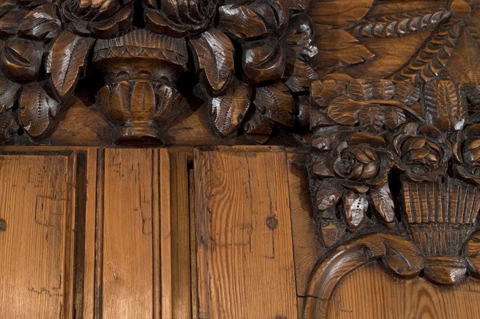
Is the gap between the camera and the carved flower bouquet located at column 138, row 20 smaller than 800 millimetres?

no

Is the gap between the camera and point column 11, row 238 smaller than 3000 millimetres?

yes

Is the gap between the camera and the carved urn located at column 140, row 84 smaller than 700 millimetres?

no

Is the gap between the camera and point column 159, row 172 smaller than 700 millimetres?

no

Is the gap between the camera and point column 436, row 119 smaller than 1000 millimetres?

no

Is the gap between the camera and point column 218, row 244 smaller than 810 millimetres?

no

